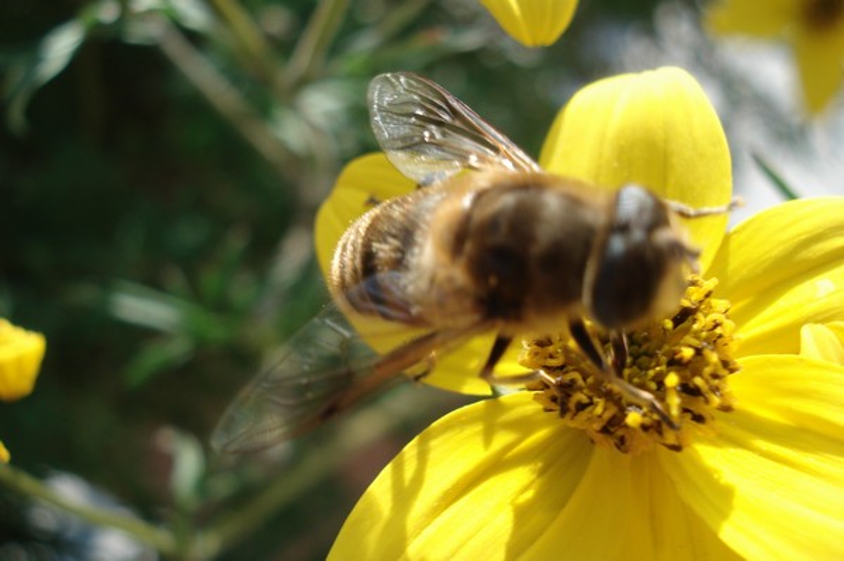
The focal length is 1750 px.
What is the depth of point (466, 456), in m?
0.071
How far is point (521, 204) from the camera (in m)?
0.063
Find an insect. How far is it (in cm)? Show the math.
Location: (470, 266)
Edge pixels: (213, 439), (727, 207)
Apparent span = sqrt((727 - 213)^2 + (439 - 207)^2) = 564 px
Physical span ≈ 2.0 cm
Distance from the camera = focal length * physical span / apparent span = 1750 * 2.0 / 564 = 6.2 cm
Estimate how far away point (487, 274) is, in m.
0.062
